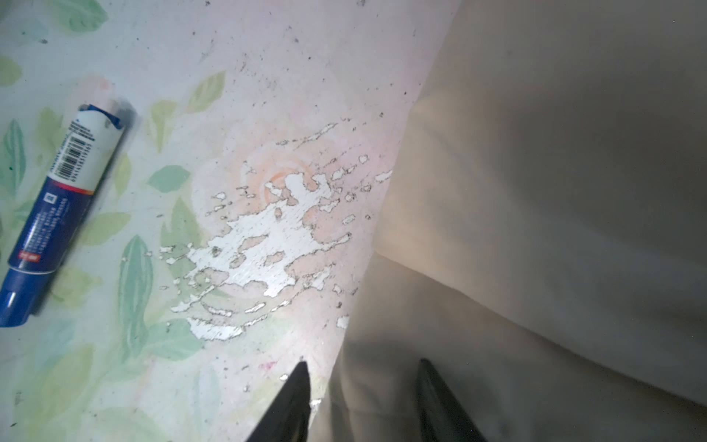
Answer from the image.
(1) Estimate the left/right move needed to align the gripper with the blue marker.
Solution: left by 0.147 m
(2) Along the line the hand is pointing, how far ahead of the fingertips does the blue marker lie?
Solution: 0.088 m
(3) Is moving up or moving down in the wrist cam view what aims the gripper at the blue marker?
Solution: up
